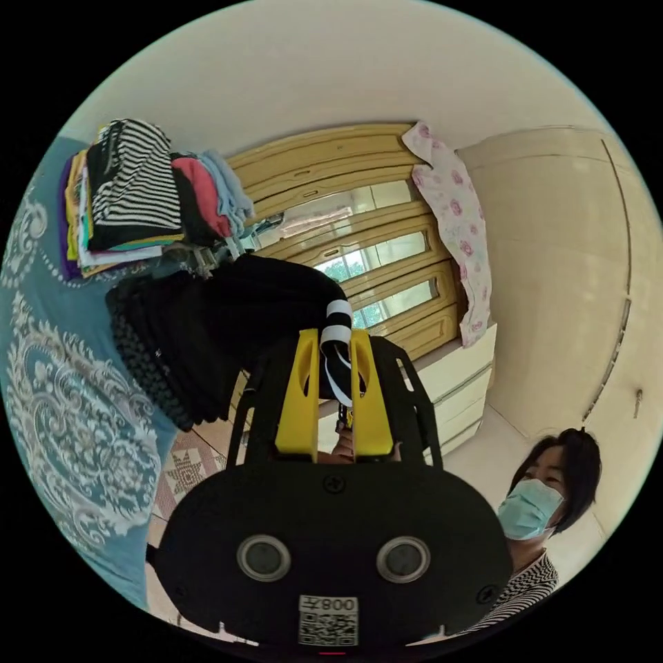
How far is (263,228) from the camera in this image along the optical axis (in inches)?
33.50

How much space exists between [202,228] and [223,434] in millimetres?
1247

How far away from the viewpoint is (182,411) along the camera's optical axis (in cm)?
33.8

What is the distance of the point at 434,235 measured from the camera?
103.6cm

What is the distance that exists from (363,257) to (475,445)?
2.920 metres

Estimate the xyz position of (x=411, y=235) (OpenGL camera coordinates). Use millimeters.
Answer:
(471, 625, -1040)

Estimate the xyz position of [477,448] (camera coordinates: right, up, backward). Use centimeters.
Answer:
(202.6, -156.9, -204.2)

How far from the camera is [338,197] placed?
852 millimetres

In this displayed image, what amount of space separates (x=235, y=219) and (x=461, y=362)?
1.794 metres

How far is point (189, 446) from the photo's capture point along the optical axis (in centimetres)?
77.3

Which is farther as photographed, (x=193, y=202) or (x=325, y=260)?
(x=325, y=260)

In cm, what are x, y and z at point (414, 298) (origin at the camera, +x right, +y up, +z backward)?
(52.4, 26.4, -120.1)

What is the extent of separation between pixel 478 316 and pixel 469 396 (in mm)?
973

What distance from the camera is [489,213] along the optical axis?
4.085 ft

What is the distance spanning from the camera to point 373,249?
1.022 meters

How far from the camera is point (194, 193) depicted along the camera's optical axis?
403 mm

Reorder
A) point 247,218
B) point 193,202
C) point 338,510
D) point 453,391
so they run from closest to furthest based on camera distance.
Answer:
point 338,510 < point 193,202 < point 247,218 < point 453,391

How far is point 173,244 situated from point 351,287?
34.00 inches

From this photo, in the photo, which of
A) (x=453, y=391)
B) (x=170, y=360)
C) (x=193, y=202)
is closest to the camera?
(x=170, y=360)

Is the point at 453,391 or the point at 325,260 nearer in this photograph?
the point at 325,260

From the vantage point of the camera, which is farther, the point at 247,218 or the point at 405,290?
the point at 405,290

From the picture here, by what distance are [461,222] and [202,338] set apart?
148.5 cm

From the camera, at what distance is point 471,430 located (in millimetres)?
2094
